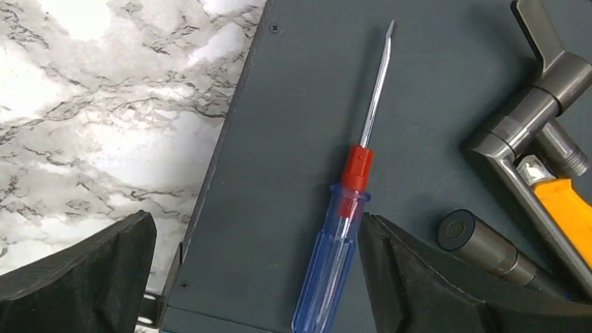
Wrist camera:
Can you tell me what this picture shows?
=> Two dark gripper fingers reach in from the bottom over a screwdriver with a clear blue and red handle, which lies on a dark panel next to some grey metal parts and an orange-yellow piece.
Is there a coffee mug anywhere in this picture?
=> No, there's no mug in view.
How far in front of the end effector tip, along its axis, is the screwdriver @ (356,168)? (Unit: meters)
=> 0.068 m.
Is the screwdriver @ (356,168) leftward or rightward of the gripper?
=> Right.
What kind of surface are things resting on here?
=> They're on a dark grey flat panel, with a white, grey-veined marble-look surface beside it.
